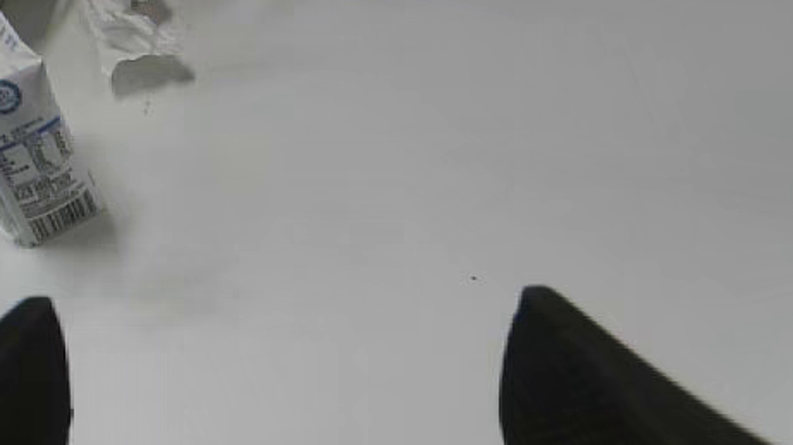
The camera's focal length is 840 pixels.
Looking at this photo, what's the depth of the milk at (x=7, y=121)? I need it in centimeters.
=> About 34.9 cm from the camera.
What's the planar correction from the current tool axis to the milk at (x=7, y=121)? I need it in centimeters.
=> It's 11.2 cm to the left and 4.7 cm down.
